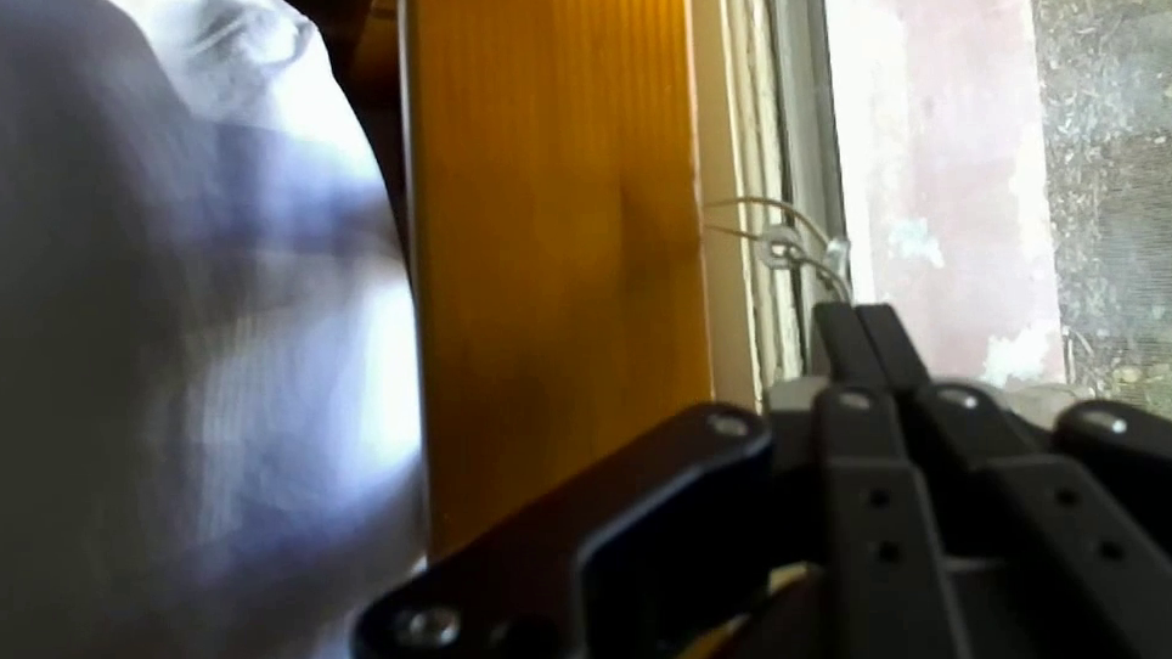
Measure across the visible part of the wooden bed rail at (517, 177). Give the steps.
True size ≈ 6.1 cm
Opposite edges: (412, 184), (692, 168)
Apparent size = √((692 - 412)² + (184 - 168)²) = 280 px
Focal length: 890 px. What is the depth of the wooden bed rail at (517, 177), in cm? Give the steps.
Distance = focal length · true size / apparent size = 890 · 6.1 / 280 = 19.4 cm
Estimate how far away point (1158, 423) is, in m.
0.121
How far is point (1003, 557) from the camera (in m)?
0.100
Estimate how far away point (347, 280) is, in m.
0.290
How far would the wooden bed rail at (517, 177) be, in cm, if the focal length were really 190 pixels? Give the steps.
Distance = focal length · true size / apparent size = 190 · 6.1 / 280 = 4.1 cm
